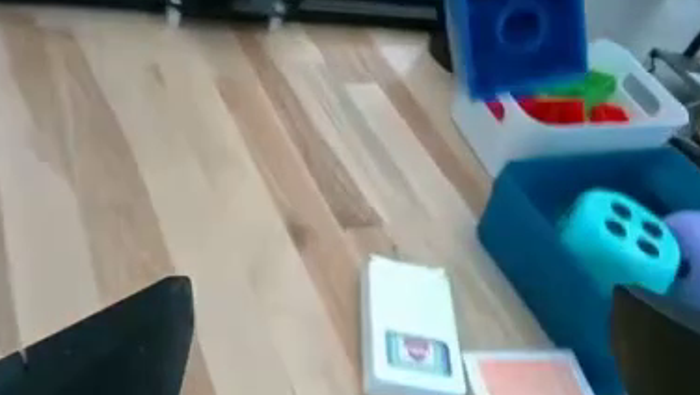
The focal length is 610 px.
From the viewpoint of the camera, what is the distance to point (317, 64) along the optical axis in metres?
0.617

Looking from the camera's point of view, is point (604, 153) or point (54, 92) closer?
point (54, 92)

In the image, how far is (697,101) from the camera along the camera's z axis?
320.1cm

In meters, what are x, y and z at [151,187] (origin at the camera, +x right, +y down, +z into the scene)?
(-0.139, -0.007, 0.422)

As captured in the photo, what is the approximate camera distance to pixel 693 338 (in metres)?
0.084

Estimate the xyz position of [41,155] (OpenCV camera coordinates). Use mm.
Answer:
(-210, -29, 409)

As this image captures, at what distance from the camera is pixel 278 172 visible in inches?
18.87

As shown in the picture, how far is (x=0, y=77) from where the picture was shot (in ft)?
1.476

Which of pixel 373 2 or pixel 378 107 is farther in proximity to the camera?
pixel 373 2

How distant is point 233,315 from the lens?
37.1 centimetres

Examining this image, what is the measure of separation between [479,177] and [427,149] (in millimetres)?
55

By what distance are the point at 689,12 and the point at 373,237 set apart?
5.083m

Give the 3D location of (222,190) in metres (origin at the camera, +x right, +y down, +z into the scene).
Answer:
(-0.094, -0.005, 0.443)

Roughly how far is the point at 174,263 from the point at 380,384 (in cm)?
14.9

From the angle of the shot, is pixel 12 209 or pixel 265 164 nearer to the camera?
pixel 12 209

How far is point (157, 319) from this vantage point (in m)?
0.089

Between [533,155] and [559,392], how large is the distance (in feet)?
0.692

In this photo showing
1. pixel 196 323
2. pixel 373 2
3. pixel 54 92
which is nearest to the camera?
pixel 196 323

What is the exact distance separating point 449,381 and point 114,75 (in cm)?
35.4

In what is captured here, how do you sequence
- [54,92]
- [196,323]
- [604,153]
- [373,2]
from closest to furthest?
[196,323], [54,92], [604,153], [373,2]

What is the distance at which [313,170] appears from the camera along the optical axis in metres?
0.496

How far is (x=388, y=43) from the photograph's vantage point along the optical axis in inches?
27.79
